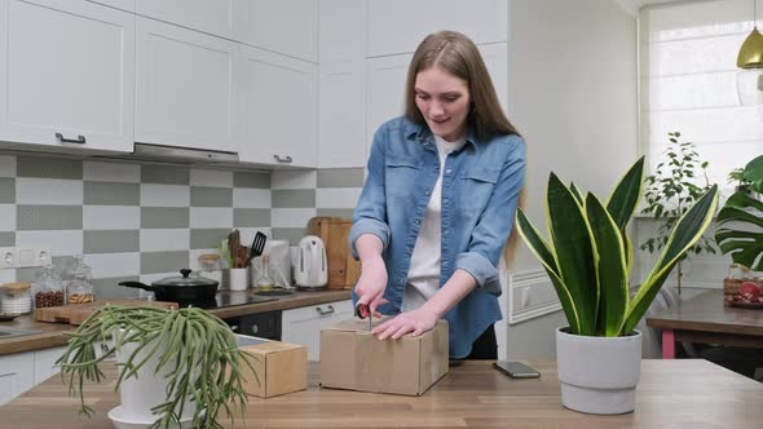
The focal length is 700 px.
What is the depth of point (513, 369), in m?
1.463
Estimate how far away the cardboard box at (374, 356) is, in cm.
133.2
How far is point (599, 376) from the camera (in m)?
1.195
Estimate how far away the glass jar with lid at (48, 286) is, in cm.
273.2
